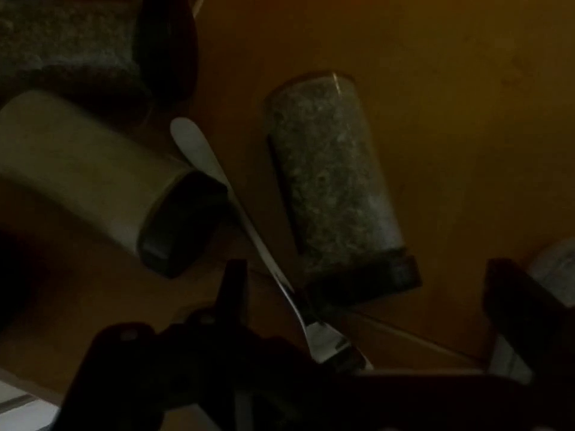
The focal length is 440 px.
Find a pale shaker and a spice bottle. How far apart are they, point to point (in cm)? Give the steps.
Pale shaker: at (85, 170), depth ≈ 16.7 cm
Spice bottle: at (335, 173), depth ≈ 16.5 cm
Offset across the image ≈ 9.4 cm
Depth offset = 16.7 − 16.5 = 0.2 cm
Straight-line distance = √(offset across the image² + depth offset²) = √(9.4² + 0.2²) = 9.4 cm
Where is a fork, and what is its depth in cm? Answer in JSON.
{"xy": [239, 203], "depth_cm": 19.8}
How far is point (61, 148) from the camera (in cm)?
16.8
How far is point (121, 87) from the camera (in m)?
0.186
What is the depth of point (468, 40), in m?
0.209
